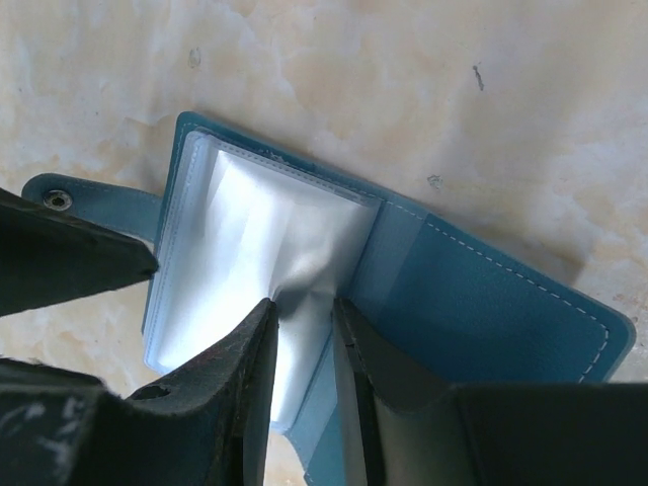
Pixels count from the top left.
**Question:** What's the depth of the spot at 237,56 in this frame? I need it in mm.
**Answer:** 158

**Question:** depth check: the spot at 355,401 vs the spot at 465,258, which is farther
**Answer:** spot at 465,258

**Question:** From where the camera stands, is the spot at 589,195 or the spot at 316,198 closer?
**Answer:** spot at 589,195

